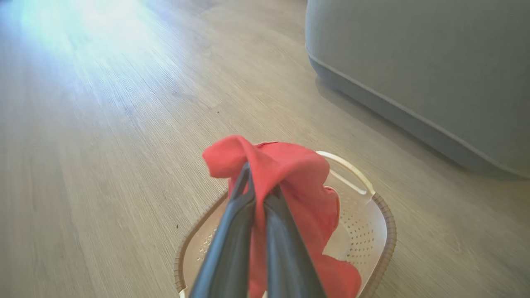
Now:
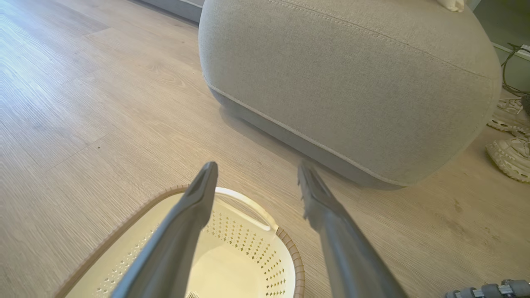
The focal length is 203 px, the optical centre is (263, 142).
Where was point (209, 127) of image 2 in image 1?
[304, 98]
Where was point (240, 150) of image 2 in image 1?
[333, 122]
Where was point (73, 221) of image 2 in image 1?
[204, 165]
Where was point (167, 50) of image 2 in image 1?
[266, 23]
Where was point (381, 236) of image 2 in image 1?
[485, 228]
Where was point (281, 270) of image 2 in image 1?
[370, 231]
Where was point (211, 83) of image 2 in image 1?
[314, 55]
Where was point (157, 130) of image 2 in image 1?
[260, 99]
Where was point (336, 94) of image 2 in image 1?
[458, 68]
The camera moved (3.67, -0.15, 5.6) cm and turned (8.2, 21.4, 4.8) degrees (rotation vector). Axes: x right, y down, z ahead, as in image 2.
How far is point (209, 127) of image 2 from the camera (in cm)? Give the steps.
Same point in image 1: (304, 98)
Lens distortion: small
With the camera's turn undone = (304, 98) rotated by (-8.2, -21.4, -4.8) degrees = (225, 128)
Disparity in x = 225 - 209 = 16 px
Pixels from centre = 225 - 263 = -38 px
Depth = (focal length * move right - pixels from centre * move ahead) / disparity = (203 * 3.67 - (-38) * 5.6) / 16 = (745.01 - (-212.8)) / 16 = 957.81 / 16 = 59.9 cm
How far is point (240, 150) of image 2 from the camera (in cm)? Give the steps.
Same point in image 1: (333, 122)
Lens distortion: small
With the camera's turn undone = (333, 122) rotated by (-8.2, -21.4, -4.8) degrees = (254, 149)
Disparity in x = 254 - 240 = 14 px
Pixels from centre = 254 - 263 = -9 px
Depth = (focal length * move right - pixels from centre * move ahead) / disparity = (203 * 3.67 - (-9) * 5.6) / 14 = (745.01 - (-50.4)) / 14 = 795.41 / 14 = 56.8 cm
